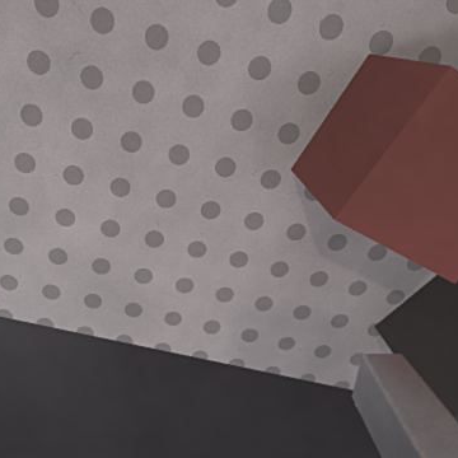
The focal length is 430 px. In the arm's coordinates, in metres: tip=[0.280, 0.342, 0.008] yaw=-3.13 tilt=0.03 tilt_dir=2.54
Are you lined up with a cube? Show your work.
Cube: pixel (428, 163)
Going straight down, the gripper lands at: (168, 213)
Gap right in the image: about 0.073 m
Gap up in the image: about 0.038 m
Image right, in the arm's axes = (cos(yaw), sin(yaw)) = (cos(-3.13), sin(-3.13)) = (-1.000, -0.012)
Image up, in the arm's axes = (-sin(yaw), cos(yaw)) = (0.012, -1.000)
Move = gap right * image right + gap up * image up = 0.073 * (-1.000, -0.012) + 0.038 * (0.012, -1.000) = (-0.073, -0.039) m
Goal = tip + move = (0.280, 0.342) + (-0.073, -0.039) = (0.207, 0.303) m
Distance to move = sqrt((-0.073)^2 + (-0.039)^2) = 0.083 m
Lined up (within 0.02 m)? 0.083 >= 0.02, so no
